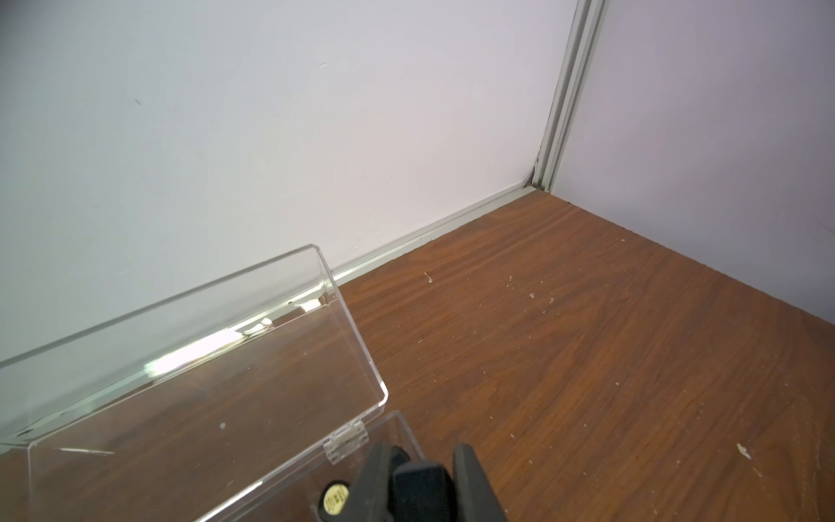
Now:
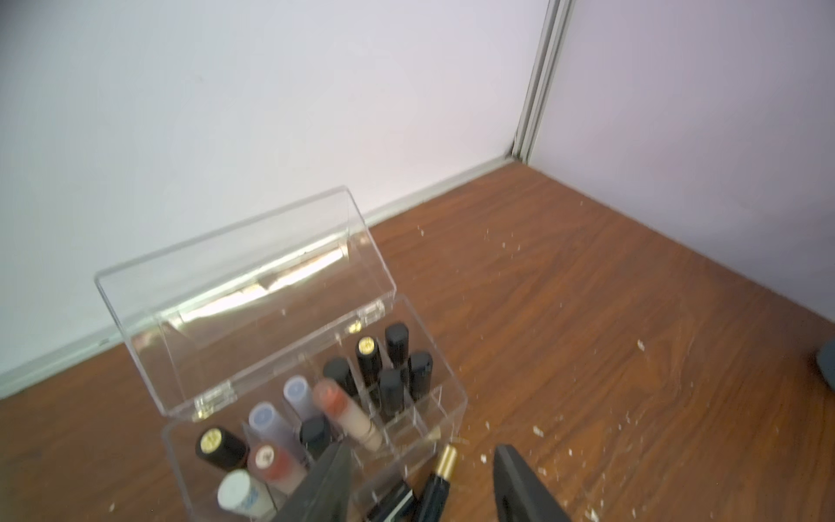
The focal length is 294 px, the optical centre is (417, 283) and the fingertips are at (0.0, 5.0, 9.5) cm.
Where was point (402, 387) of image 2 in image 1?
out of view
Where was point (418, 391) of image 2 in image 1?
out of view
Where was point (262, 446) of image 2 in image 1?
out of view
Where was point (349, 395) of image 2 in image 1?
out of view
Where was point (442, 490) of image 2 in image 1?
out of view
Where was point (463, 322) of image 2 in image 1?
[486, 411]
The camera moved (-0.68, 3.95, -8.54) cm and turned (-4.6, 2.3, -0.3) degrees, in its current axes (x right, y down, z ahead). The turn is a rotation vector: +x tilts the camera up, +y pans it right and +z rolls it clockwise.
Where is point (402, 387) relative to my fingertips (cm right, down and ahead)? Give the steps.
Same point in image 1: out of view, so can't triangulate
Depth by eye: about 22.9 cm
Right of the camera: about -1.2 cm
Down from the camera: about 7.6 cm
Offset = (right, down, depth) - fingertips = (-1.2, 7.6, 22.9) - (0.0, 5.0, 9.5) = (-1.2, 2.6, 13.4) cm
Is that point where the fingertips would close? no
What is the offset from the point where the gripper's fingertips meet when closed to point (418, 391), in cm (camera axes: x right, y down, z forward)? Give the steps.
Same point in image 1: out of view, so can't triangulate
Depth by eye: about 25.0 cm
Right of the camera: about 0.0 cm
Down from the camera: about 8.6 cm
Offset = (right, down, depth) - fingertips = (0.0, 8.6, 25.0) - (0.0, 5.0, 9.5) = (0.0, 3.6, 15.5) cm
Is that point where the fingertips would close? no
